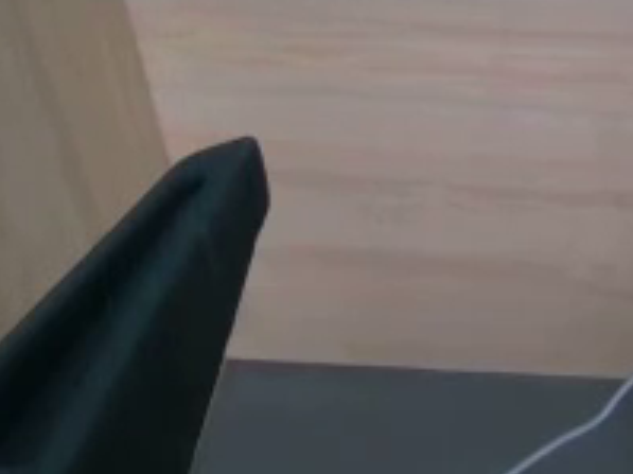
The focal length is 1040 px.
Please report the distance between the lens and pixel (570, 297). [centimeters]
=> Seen from the camera, pixel (570, 297) lies at a depth of 115.5 centimeters.
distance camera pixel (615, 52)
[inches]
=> Along the camera's viewing axis, pixel (615, 52) is 35.2 inches out.
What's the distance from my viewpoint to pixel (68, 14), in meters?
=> Along the camera's viewing axis, pixel (68, 14) is 0.872 meters out.
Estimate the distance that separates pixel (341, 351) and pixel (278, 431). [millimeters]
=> A string stretched from pixel (341, 351) to pixel (278, 431) would measure 121 millimeters.
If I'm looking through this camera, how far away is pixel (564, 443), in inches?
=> Measured from the camera, pixel (564, 443) is 46.7 inches away.
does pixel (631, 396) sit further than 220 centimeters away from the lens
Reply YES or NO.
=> NO
